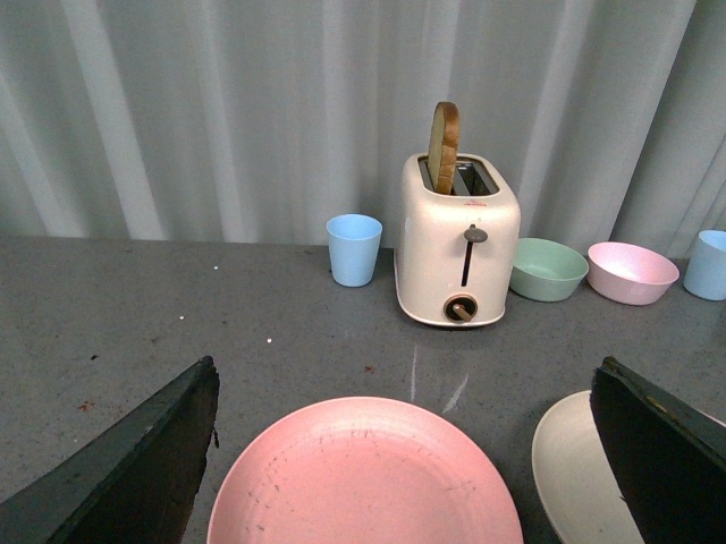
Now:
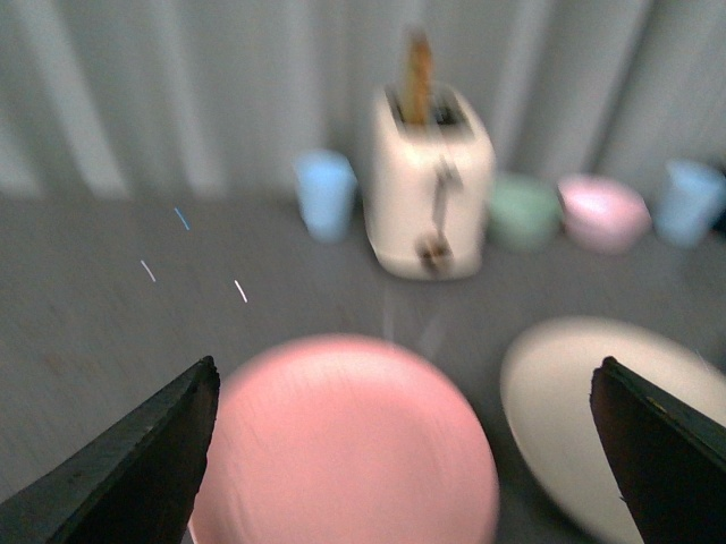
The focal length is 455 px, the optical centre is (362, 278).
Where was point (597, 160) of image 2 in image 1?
[624, 222]
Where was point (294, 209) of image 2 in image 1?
[324, 263]
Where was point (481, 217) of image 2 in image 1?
[508, 274]
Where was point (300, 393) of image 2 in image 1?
[322, 444]
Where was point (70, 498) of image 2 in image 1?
on the gripper
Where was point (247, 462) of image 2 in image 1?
[267, 512]
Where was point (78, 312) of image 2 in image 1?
[114, 354]
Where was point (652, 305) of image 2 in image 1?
[687, 369]
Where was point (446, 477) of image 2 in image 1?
[469, 540]
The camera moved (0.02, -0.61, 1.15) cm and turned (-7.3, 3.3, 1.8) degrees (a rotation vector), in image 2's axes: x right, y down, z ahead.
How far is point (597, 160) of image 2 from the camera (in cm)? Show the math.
Same point in image 1: (624, 222)
Lens distortion: small
Corrected for the turn = (624, 222) rotated by (7.3, -3.3, -1.8) degrees = (593, 157)
Shift in x = 593 - 597 = -4 px, too small to triangulate
Depth ~ 72.2 cm
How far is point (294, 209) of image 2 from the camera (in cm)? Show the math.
Same point in image 1: (324, 263)
Lens distortion: small
Corrected for the turn = (324, 263) rotated by (7.3, -3.3, -1.8) degrees = (295, 206)
Shift in y = 206 - 209 = -3 px, too small to triangulate
Depth ~ 67.4 cm
